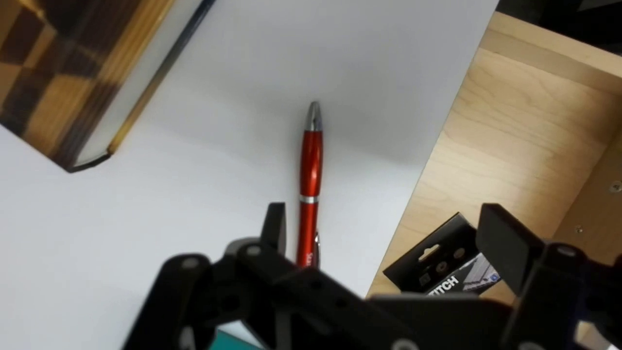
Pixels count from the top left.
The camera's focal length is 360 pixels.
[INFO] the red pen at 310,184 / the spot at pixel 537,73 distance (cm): 26.9
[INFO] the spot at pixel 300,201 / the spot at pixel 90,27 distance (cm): 13.3
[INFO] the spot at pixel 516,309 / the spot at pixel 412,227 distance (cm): 31.7
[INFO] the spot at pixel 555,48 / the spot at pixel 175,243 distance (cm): 29.6
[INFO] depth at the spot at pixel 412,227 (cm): 38.9
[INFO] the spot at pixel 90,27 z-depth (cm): 15.8
